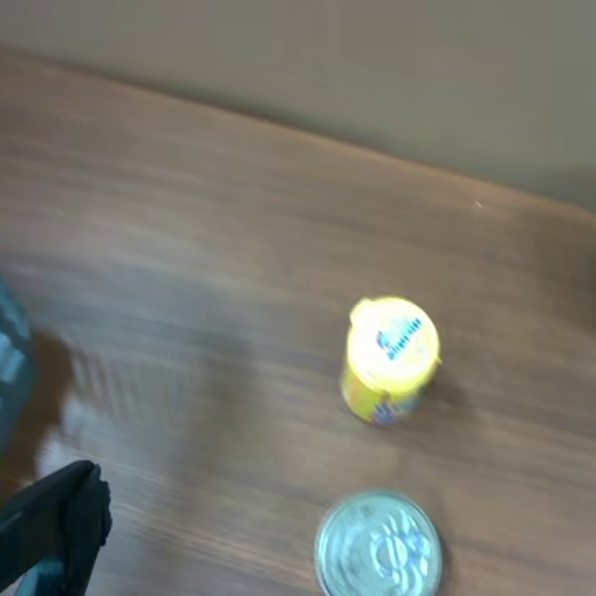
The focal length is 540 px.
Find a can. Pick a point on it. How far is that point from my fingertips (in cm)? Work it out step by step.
Where the fingertips would meet: pixel (371, 488), depth ≈ 9.5 cm
Can: pixel (378, 552), depth ≈ 32.4 cm
Forward = object depth − fingertip depth = 32.4 − 9.5 = 22.9 cm
Right of the fingertips ≈ 0.2 cm
Down from the fingertips ≈ 12.0 cm
Total distance = √(forward² + right² + down²) = √(22.9² + 0.2² + 12.0²) = 25.9 cm
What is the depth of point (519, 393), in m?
0.42
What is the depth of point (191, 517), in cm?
35.2
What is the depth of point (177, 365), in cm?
40.4
